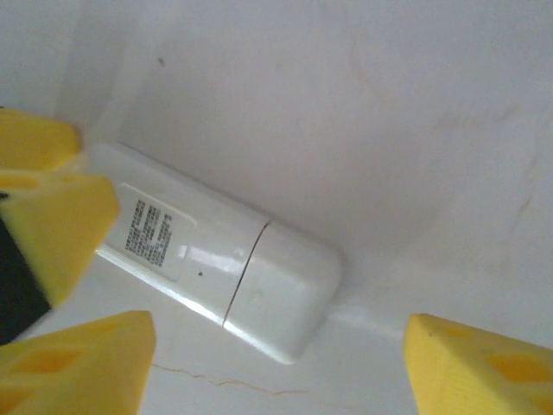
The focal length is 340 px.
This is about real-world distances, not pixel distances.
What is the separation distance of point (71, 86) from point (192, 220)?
10.2 cm

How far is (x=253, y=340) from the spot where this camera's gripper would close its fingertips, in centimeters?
6.2

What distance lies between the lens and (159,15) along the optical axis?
156 mm

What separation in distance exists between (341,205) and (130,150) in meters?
0.107

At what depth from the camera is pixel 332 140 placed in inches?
5.57

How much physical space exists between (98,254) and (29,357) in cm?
10.5

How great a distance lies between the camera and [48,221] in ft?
0.289

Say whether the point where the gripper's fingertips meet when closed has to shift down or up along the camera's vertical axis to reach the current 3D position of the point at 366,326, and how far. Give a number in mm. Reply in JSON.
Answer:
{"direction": "down", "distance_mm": 18}

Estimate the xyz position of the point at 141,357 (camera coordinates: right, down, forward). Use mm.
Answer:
(-34, 38, 86)

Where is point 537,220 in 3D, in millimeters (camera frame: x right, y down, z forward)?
(97, 5, 125)

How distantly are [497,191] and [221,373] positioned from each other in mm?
150

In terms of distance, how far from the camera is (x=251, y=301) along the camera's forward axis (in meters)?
0.144

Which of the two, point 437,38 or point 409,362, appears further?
point 437,38

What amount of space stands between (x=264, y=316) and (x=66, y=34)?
17.1 cm

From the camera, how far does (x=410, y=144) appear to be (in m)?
0.133

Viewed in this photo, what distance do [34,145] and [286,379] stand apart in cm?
16.5

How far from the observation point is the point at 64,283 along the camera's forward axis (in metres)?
0.095

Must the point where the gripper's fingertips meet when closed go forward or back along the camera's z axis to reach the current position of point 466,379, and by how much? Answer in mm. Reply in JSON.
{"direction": "back", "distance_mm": 29}

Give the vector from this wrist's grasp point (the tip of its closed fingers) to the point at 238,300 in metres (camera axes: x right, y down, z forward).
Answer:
(-0.017, 0.006, 0.051)

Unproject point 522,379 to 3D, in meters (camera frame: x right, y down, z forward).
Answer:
(0.050, 0.035, 0.068)

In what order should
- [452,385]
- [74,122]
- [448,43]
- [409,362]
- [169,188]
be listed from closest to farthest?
[452,385] → [409,362] → [448,43] → [169,188] → [74,122]

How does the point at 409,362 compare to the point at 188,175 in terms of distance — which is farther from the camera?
the point at 188,175

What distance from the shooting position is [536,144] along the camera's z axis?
12.1cm

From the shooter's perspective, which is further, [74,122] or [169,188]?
[74,122]

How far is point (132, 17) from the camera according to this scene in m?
0.159

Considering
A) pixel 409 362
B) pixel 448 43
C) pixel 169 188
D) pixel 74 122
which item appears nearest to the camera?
pixel 409 362

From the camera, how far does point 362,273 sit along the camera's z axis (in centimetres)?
14.5
